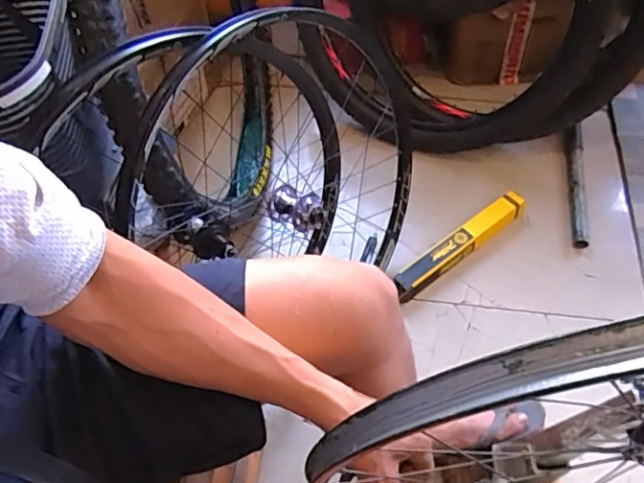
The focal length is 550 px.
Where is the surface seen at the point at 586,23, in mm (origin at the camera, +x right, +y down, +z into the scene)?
(519, -426, 1073)

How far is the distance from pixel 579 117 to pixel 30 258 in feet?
3.73

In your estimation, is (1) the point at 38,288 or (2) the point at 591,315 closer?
(1) the point at 38,288

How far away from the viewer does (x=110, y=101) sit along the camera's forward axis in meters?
0.77

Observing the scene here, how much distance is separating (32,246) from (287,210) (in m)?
0.57

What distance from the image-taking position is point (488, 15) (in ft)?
4.24

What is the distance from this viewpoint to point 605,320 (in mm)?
1039

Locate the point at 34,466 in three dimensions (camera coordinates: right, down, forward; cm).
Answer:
(-22.6, 17.7, 44.1)

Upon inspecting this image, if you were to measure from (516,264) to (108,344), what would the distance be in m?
0.92

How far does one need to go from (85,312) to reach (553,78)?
42.64 inches

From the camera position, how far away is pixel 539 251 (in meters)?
1.16

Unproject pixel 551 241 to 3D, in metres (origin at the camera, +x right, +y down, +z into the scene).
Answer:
(0.492, 0.001, 1.170)

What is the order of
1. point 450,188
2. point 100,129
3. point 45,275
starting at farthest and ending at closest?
1. point 450,188
2. point 100,129
3. point 45,275

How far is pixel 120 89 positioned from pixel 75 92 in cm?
11.8

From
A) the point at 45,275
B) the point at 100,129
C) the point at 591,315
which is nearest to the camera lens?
the point at 45,275

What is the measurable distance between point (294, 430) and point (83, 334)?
638mm

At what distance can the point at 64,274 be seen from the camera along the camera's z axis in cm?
37.6

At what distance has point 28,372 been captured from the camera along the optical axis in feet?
1.54

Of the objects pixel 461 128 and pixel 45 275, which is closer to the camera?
pixel 45 275

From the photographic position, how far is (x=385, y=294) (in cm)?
54.7

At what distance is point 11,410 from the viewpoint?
0.45 meters

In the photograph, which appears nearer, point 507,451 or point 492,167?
point 507,451

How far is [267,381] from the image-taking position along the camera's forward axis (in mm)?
459
